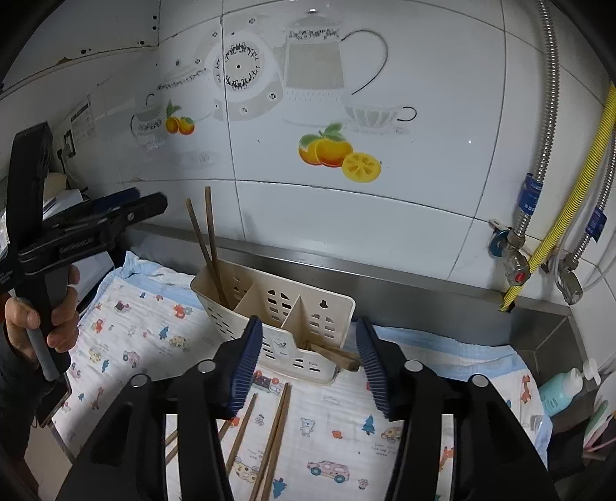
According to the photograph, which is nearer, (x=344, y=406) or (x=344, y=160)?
(x=344, y=160)

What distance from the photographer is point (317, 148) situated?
0.259 m

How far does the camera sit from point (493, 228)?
9.43 inches

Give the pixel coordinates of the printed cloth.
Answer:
(146, 328)

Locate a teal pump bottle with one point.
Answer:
[562,385]

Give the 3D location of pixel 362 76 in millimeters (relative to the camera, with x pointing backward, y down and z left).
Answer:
(-187, -195, -58)

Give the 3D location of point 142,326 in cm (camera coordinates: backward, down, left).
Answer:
(-37.5, 12.8, 32.8)

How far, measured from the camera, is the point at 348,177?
271 millimetres

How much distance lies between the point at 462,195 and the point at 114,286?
0.721m

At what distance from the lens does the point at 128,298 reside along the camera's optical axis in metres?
0.425

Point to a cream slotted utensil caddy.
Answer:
[285,308]

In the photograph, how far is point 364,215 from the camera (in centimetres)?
29.6

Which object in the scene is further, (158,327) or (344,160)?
(158,327)

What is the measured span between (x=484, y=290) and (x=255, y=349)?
1.175ft

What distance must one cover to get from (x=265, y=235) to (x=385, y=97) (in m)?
0.263

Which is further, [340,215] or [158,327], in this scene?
[158,327]

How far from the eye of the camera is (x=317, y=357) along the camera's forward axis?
0.250 m

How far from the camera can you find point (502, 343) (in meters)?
0.323

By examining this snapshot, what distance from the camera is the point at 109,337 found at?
0.345 metres

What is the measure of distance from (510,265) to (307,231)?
0.913ft

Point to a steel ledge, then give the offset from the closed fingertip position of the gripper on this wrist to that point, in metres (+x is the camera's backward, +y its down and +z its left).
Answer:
(404, 281), offset (-0.188, -0.008, -0.137)
